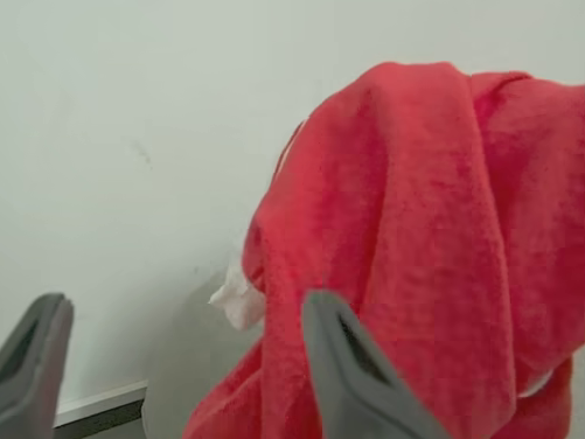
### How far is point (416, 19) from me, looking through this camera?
0.922 m.

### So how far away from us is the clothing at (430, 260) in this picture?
0.174 m.

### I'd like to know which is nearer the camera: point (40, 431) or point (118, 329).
Point (40, 431).

